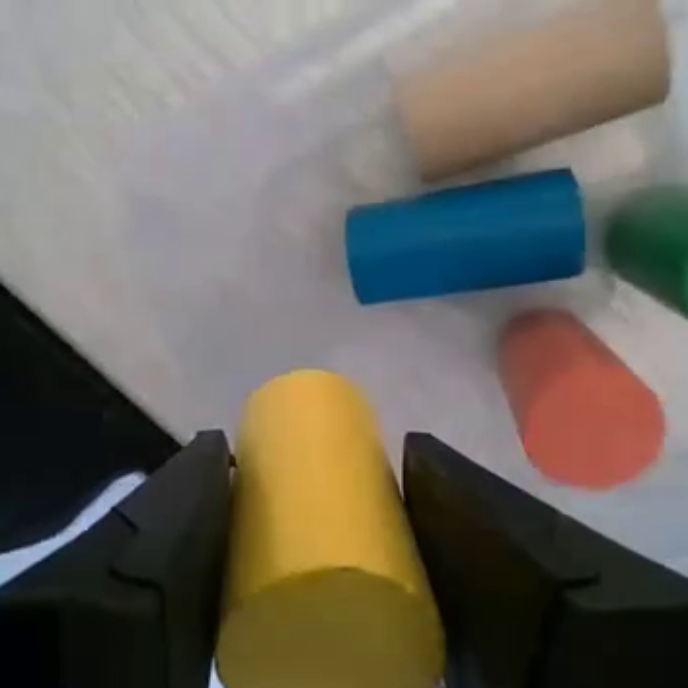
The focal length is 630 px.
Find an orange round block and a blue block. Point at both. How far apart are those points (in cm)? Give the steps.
Orange round block: at (585, 408), depth: about 14.6 cm
Blue block: at (490, 234), depth: about 16.3 cm
Gap in the image plane: about 4.6 cm
Depth gap = 16.3 - 14.6 = 1.7 cm
Straight-line distance = sqrt(gap in the image plane^2 + depth gap^2) = sqrt(4.6^2 + 1.7^2) = 4.9 cm
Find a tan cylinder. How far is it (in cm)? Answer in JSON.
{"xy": [556, 78], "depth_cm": 15.2}
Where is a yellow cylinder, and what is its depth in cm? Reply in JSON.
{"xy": [330, 630], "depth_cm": 8.0}
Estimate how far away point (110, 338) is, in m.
0.25
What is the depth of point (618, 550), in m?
0.06
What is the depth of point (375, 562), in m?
0.08
